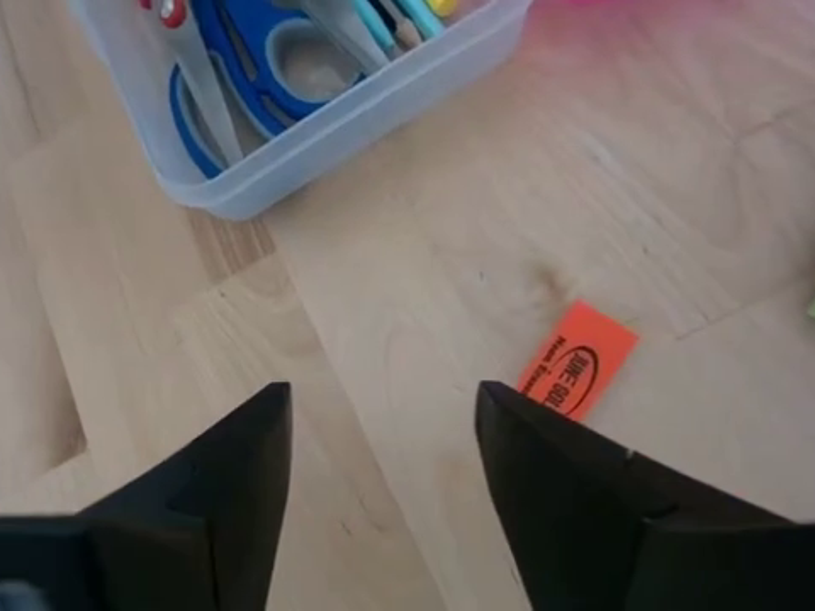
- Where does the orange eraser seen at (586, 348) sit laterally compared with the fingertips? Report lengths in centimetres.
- Right: 6.2 cm
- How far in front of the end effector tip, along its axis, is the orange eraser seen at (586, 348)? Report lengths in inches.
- Approximately 1.8 in
